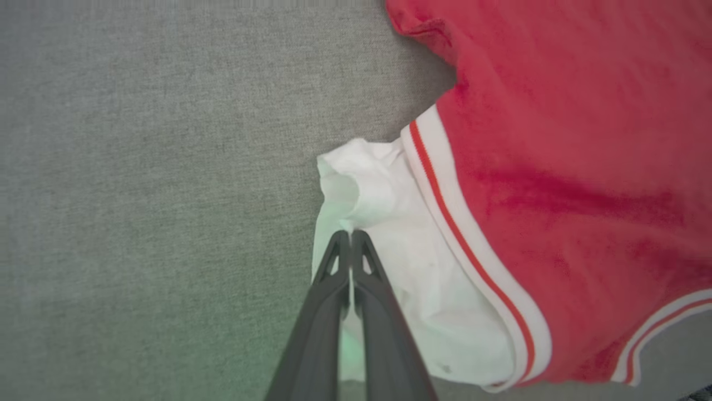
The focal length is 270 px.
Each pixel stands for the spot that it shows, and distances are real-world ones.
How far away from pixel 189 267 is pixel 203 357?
0.042 meters

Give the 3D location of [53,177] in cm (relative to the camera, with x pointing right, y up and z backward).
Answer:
(-14.8, 0.7, -12.8)

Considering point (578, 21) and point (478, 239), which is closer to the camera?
point (478, 239)

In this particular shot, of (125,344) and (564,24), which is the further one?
(564,24)

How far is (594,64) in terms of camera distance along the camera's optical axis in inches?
7.09

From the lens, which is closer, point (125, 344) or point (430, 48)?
point (125, 344)

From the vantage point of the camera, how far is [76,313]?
0.120 metres

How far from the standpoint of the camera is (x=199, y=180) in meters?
0.133

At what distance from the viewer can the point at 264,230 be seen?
13.6 centimetres

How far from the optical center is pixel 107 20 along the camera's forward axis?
0.463 ft

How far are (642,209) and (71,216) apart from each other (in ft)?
1.006

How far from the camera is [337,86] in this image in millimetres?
151

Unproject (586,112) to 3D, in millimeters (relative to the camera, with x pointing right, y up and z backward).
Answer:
(149, 51, -170)

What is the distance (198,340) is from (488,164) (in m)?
0.167

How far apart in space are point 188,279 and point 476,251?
0.138m

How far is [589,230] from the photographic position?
0.483 feet

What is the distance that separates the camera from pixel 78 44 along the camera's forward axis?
5.41 inches

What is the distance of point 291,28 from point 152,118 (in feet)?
0.288

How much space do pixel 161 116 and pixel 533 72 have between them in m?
0.217

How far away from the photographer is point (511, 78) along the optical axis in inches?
6.50

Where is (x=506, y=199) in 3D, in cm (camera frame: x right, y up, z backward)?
(8.4, -0.4, -15.0)
